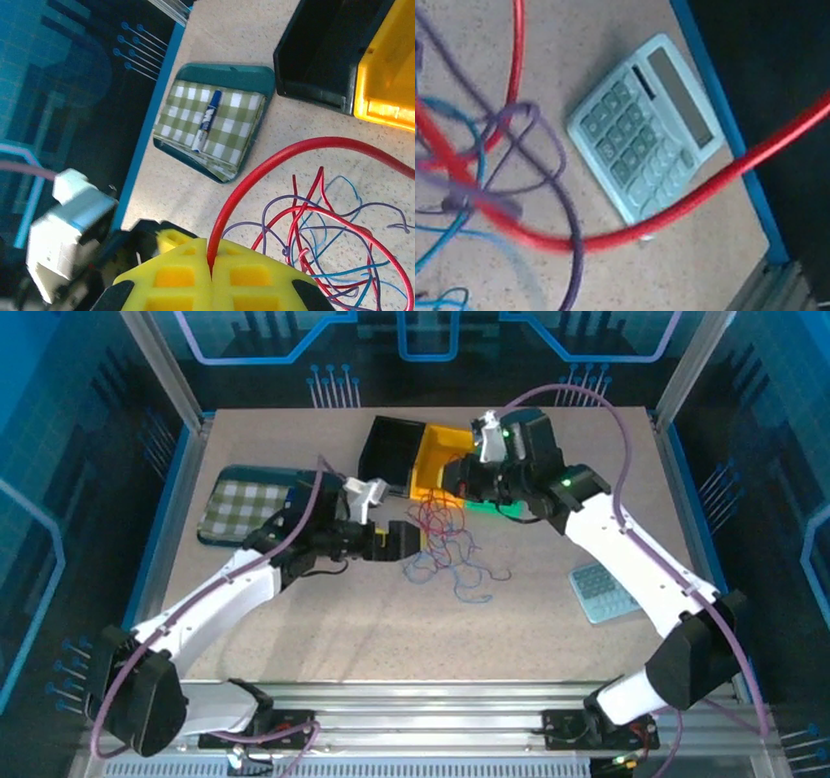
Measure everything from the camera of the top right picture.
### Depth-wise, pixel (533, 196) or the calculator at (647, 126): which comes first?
pixel (533, 196)

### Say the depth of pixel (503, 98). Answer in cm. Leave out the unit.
42.1

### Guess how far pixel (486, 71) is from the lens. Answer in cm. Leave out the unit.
41.0

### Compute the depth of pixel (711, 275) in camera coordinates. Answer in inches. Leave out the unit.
22.6

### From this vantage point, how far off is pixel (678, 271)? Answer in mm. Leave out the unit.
527

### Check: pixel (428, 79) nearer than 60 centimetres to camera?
Yes

